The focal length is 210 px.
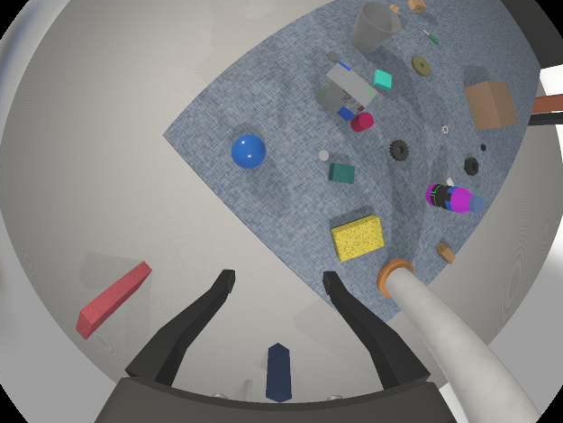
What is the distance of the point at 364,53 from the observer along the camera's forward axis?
0.300 metres

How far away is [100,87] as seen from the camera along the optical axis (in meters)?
1.007

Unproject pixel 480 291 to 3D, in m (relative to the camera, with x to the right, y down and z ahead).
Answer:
(2.260, 0.909, 1.414)

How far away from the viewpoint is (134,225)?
1235 millimetres

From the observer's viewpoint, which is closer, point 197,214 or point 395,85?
point 395,85

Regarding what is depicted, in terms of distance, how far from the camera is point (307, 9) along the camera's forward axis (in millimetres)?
938

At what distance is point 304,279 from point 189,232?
1.070 meters

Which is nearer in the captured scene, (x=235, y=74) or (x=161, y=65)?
(x=235, y=74)

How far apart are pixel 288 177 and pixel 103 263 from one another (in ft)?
6.370

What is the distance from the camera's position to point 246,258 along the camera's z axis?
1.279 m

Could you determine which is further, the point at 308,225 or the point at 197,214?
the point at 197,214

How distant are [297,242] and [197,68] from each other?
1.313 meters

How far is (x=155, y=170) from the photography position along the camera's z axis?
1.163 m

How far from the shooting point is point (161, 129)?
1.109m

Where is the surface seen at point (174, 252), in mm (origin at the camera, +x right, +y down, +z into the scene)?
(-744, 287, 1274)

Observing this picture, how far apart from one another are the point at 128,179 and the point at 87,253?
96.6cm

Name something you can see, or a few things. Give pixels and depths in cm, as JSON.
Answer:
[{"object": "gear", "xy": [395, 152], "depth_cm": 32.9}, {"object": "coin", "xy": [323, 155], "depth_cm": 34.1}, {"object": "cylinder", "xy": [362, 122], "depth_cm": 29.1}, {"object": "ball", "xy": [249, 151], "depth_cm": 28.8}, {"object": "bottle", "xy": [453, 198], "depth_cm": 27.3}, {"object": "sponge", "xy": [357, 237], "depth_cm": 33.7}]

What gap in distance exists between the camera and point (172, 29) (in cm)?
94.5
